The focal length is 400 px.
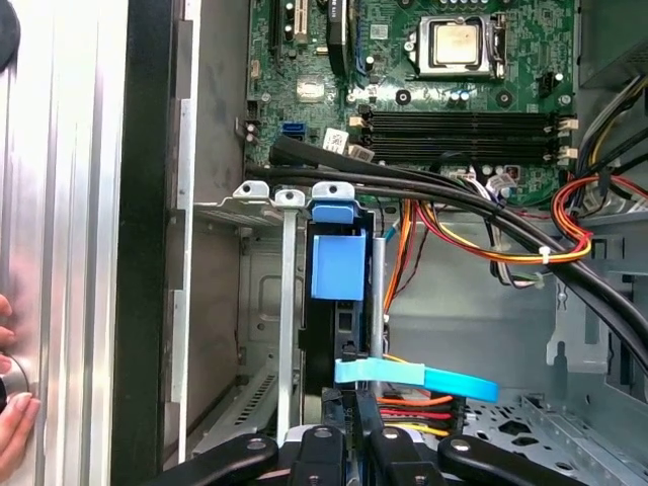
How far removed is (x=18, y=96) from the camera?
13.49 inches

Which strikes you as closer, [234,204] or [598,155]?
[234,204]

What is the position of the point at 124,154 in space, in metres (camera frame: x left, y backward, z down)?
(0.077, -0.152, -0.036)

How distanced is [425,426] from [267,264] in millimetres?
189

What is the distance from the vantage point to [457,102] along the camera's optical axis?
0.30 metres

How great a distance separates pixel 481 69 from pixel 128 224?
0.27 meters

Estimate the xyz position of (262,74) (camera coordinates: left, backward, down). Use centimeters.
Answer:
(4.8, -31.0, -13.4)

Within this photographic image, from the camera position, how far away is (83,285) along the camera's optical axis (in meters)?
0.34

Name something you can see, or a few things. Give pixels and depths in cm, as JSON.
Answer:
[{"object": "drive cage", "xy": [265, 192], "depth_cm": 16.5}]

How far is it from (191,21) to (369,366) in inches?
6.04

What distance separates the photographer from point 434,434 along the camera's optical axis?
166mm

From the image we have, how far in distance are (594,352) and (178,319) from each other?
24.8 cm

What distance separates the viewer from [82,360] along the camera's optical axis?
1.098ft

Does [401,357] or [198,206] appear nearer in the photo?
[198,206]

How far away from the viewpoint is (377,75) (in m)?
0.30

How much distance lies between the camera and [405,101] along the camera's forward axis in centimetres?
30.0

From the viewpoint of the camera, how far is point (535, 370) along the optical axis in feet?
1.01

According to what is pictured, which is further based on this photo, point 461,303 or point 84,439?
point 84,439
